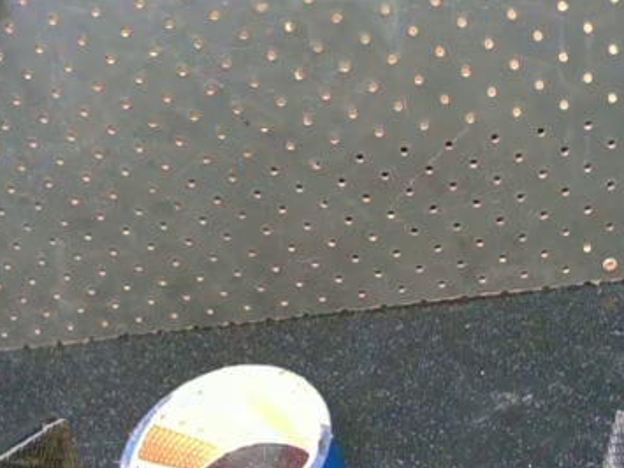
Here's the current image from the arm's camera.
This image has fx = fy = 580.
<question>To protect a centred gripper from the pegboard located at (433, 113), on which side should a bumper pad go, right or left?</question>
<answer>right</answer>
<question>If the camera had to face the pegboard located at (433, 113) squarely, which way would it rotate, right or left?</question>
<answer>right</answer>
